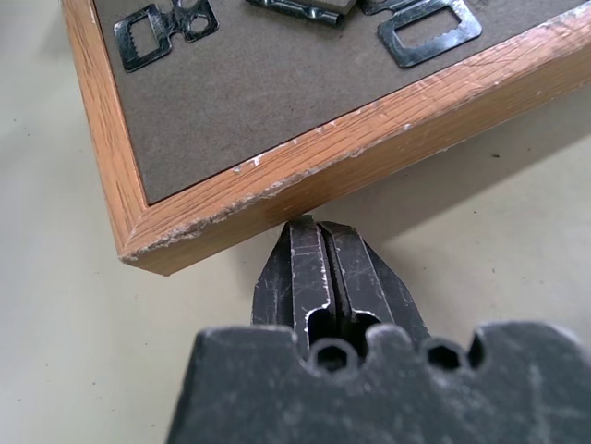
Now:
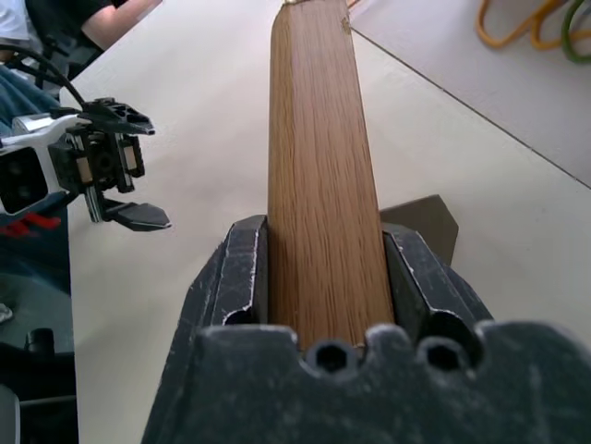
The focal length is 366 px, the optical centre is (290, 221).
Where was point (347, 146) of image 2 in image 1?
moved
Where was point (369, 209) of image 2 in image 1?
moved
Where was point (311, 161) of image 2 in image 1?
moved
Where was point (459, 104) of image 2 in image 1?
out of view
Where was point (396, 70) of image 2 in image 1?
out of view
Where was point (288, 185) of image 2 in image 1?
moved
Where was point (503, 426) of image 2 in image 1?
on the gripper
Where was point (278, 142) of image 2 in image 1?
moved
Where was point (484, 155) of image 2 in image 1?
out of view
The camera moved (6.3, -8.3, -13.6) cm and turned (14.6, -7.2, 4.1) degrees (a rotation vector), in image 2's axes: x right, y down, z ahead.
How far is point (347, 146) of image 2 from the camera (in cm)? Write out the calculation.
Match in image 1: it moved, so can't triangulate
Estimated depth ≈ 10.7 cm
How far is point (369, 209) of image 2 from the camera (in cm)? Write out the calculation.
Match in image 1: it moved, so can't triangulate
Estimated depth ≈ 9.4 cm
